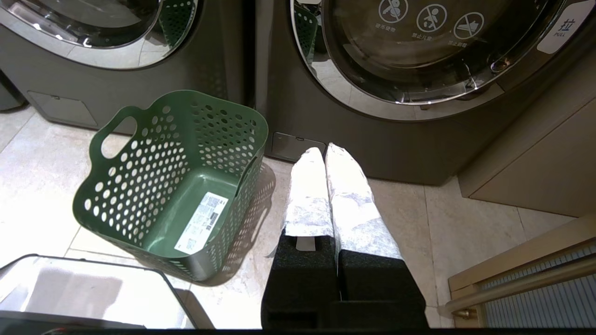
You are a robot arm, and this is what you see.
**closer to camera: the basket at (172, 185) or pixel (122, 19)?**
Looks like pixel (122, 19).

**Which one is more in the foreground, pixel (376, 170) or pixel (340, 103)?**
Pixel (340, 103).

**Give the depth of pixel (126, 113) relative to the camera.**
Estimated at 0.621 m.

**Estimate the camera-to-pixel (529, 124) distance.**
I'd say 0.750 m.

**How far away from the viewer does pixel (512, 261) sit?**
Roughly 0.646 m.

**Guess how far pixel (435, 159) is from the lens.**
About 0.899 m.

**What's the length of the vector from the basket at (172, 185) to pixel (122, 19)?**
They're about 0.433 m apart.

